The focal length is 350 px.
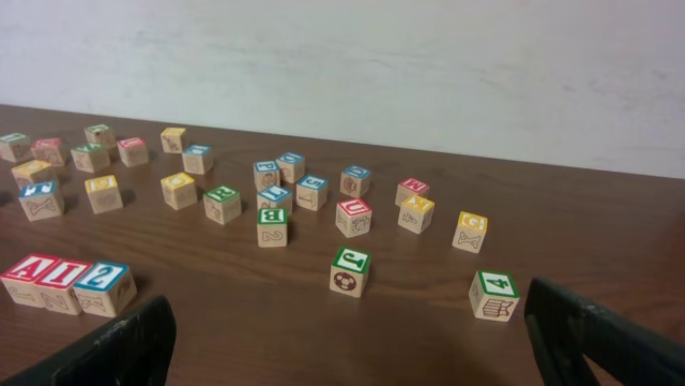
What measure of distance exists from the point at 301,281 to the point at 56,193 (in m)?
0.293

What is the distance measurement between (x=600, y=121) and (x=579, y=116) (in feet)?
0.119

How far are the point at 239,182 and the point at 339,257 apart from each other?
0.223m

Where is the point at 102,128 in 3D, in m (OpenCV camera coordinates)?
(-0.364, -0.097, 0.529)

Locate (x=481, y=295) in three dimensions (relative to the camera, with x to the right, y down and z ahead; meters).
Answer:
(0.124, 0.091, 0.302)

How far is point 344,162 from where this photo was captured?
556 mm

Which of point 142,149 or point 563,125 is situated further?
point 563,125

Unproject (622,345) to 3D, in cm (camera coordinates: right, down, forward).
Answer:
(5.0, 2.7, 6.1)

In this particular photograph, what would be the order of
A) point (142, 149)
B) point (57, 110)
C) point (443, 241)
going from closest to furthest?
1. point (443, 241)
2. point (142, 149)
3. point (57, 110)

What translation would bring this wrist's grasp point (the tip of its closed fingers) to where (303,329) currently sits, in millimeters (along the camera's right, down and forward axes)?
(-29, 79, 192)

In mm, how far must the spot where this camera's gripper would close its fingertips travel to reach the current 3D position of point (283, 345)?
203

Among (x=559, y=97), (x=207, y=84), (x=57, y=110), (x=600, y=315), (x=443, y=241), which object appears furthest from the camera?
(x=57, y=110)

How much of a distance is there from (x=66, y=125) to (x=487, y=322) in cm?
71.8

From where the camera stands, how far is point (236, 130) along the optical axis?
639 mm

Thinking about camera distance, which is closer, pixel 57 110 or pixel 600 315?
pixel 600 315

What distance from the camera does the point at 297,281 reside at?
33.2 centimetres

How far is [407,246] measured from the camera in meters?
0.389

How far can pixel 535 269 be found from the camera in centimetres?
36.9

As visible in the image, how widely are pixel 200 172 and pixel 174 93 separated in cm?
22.4

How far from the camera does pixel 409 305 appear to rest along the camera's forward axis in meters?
0.316

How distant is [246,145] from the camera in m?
0.587

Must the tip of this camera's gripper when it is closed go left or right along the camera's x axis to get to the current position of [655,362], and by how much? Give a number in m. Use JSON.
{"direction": "right", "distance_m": 0.051}

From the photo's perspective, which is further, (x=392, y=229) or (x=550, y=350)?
(x=392, y=229)

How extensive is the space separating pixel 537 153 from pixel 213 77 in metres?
0.577

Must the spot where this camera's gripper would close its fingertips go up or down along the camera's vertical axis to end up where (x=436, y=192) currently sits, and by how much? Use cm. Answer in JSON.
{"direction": "up", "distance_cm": 3.3}

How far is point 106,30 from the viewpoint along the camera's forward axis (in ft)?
1.901

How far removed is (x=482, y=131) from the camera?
59.0 cm
